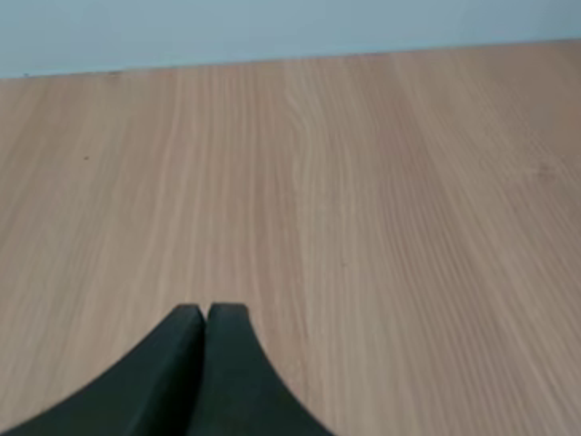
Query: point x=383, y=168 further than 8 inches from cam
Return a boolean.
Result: true
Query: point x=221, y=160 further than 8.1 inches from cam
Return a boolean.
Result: true
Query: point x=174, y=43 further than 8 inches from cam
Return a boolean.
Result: true
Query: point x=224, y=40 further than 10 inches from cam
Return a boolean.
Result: true
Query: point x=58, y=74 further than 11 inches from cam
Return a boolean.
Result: true
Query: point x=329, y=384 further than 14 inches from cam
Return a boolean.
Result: false
